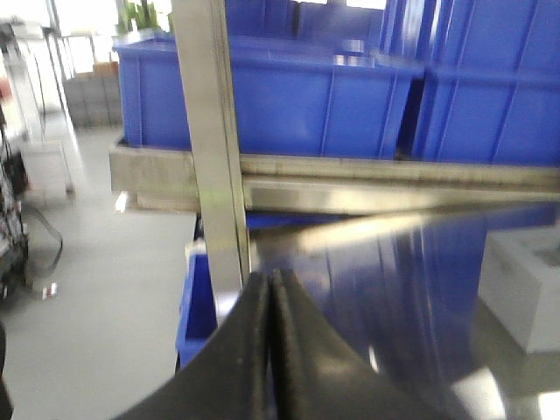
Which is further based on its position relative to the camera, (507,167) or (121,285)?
(121,285)

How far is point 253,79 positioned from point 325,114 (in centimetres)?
12.9

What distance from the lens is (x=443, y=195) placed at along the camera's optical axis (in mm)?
677

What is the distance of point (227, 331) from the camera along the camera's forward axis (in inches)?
3.36

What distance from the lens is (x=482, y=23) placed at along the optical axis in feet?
2.16

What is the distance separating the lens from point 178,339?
0.87 m

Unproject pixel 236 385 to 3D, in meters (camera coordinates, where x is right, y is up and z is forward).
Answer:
(-0.005, -0.030, 0.067)

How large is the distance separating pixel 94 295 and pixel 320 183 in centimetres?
158.8

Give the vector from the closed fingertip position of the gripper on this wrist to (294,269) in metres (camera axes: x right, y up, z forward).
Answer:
(0.029, -0.068, 0.425)

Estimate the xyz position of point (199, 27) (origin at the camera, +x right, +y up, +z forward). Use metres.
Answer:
(-0.090, 0.204, 0.539)

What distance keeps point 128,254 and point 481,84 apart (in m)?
1.93

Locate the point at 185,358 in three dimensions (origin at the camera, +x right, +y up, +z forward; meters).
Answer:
(-0.165, -0.319, 0.832)

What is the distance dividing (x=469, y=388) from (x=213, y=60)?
453 millimetres

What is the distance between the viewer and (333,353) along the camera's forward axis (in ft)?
0.26

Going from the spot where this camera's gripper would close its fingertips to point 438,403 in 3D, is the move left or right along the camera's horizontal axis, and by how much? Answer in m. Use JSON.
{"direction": "right", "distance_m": 0.137}

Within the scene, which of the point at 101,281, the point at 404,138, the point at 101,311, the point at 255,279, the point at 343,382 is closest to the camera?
the point at 343,382

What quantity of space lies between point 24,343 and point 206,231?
1431 mm

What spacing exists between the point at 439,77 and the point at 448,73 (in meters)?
0.01

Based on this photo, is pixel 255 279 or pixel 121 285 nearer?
pixel 255 279

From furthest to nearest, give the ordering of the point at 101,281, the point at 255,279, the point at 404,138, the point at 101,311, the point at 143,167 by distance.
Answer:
1. the point at 101,281
2. the point at 101,311
3. the point at 404,138
4. the point at 143,167
5. the point at 255,279

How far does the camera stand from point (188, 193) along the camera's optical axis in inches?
26.41

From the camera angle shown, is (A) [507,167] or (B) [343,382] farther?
(A) [507,167]

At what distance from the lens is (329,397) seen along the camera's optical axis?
6.3 centimetres

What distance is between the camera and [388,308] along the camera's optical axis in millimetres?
466

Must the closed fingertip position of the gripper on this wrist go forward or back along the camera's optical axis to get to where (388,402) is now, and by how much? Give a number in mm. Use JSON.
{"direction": "back", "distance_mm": 58}

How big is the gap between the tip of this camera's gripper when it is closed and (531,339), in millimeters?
372

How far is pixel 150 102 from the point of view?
26.79 inches
